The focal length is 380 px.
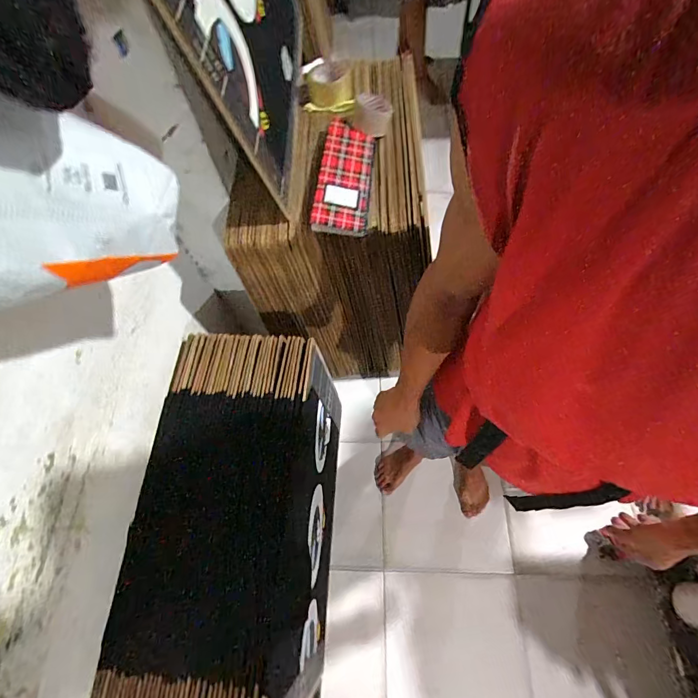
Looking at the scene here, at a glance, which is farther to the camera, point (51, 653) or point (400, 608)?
point (400, 608)

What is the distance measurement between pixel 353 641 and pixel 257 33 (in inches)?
61.91

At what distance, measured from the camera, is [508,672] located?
111.5 centimetres

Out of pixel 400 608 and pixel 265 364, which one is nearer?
pixel 265 364

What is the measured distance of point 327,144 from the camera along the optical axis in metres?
0.811

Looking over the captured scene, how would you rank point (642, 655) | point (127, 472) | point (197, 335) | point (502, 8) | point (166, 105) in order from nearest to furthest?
1. point (502, 8)
2. point (166, 105)
3. point (127, 472)
4. point (197, 335)
5. point (642, 655)

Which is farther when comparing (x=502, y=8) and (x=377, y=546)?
(x=377, y=546)

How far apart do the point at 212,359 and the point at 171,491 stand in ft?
1.030

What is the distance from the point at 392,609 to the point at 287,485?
1.863 ft

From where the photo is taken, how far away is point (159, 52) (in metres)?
0.570

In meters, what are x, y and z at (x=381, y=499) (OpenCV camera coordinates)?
(0.109, 0.510, 1.288)

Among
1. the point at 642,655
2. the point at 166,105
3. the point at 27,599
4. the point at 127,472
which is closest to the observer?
the point at 27,599

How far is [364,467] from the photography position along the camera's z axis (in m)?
1.345

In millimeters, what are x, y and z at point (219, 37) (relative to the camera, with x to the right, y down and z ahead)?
(-199, -477, 583)

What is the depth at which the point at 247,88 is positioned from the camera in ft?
2.128

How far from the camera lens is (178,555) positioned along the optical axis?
85.4cm

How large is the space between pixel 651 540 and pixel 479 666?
902 mm

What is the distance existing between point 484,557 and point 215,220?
1.262 meters

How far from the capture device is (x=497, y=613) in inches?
46.29

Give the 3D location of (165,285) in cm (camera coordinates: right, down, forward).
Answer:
(-43.8, -15.2, 90.8)

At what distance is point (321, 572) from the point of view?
1051 millimetres

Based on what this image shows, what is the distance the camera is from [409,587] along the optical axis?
119.3cm

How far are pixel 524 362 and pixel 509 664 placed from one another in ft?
4.022
